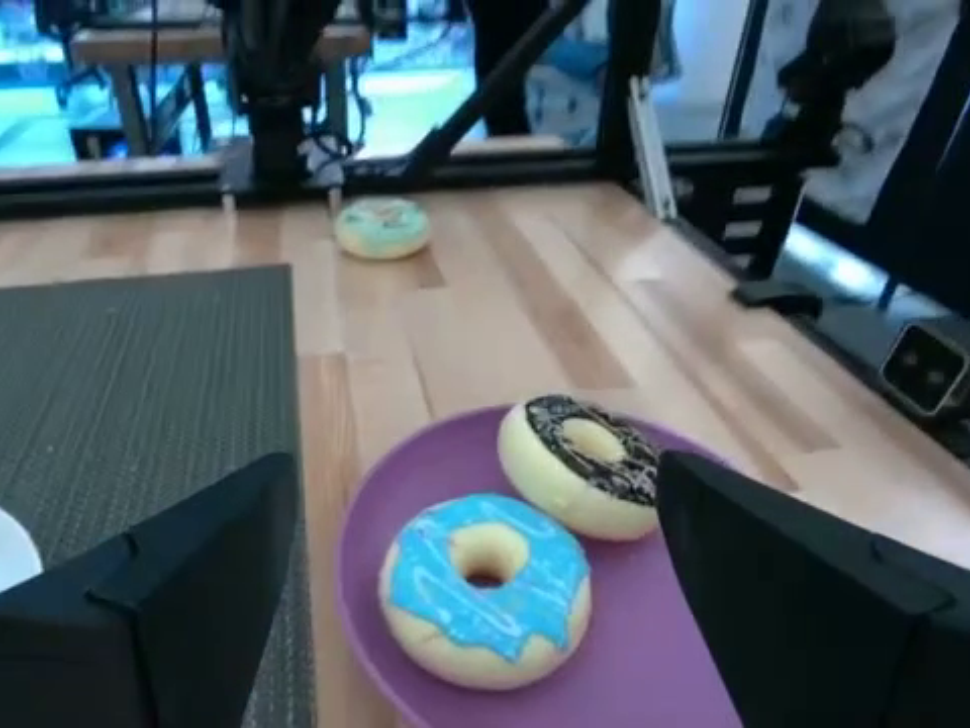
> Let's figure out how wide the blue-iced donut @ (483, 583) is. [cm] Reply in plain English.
Probably around 8.0 cm.
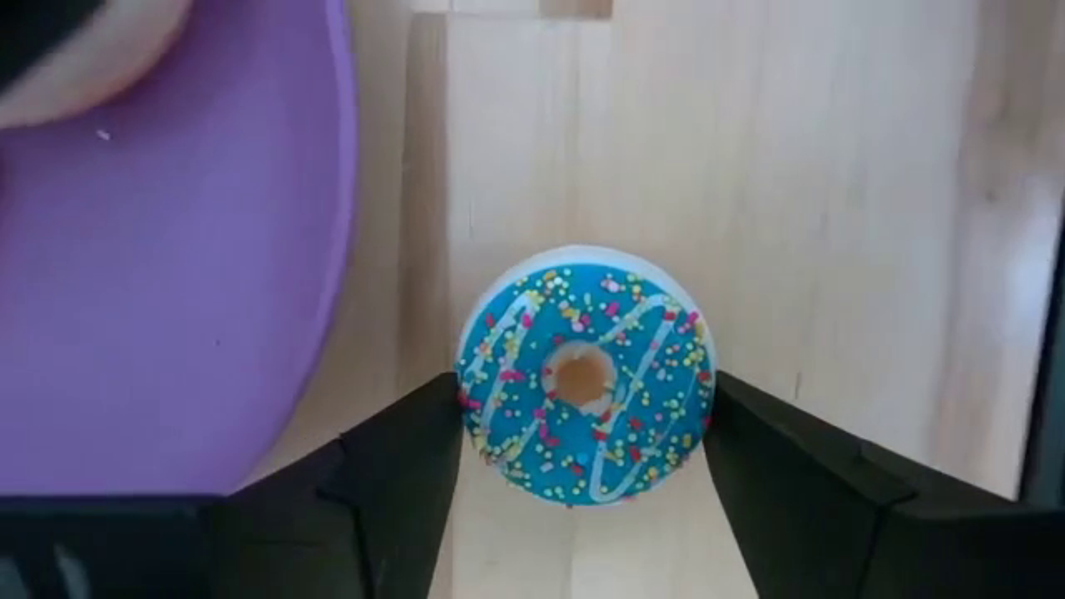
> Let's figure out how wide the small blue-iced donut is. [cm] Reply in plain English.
Probably around 4.4 cm.
